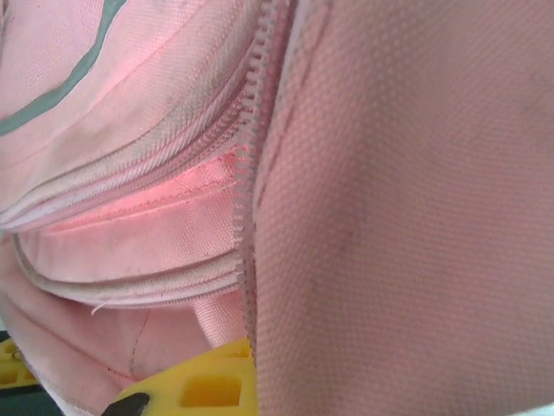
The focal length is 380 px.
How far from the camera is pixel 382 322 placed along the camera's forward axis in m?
0.062

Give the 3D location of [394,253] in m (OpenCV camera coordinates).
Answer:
(0.020, 0.008, 0.064)

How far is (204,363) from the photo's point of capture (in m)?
0.074

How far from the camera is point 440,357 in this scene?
60mm

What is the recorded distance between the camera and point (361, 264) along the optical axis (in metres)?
0.062

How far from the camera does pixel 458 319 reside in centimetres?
6.3

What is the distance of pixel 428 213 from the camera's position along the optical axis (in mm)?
65

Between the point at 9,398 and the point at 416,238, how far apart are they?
195 mm

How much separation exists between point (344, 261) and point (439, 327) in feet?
0.064

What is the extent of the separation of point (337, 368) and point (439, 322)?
0.062 ft

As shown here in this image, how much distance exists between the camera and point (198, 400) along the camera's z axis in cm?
6.7

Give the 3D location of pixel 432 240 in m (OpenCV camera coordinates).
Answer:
(0.027, 0.006, 0.065)

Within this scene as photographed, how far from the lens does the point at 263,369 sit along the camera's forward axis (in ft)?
0.191

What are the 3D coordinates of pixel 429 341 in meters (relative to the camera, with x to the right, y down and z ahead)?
(0.025, 0.022, 0.061)

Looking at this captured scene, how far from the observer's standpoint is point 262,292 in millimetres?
58

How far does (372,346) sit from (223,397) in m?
0.029

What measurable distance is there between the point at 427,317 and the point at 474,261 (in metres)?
0.013
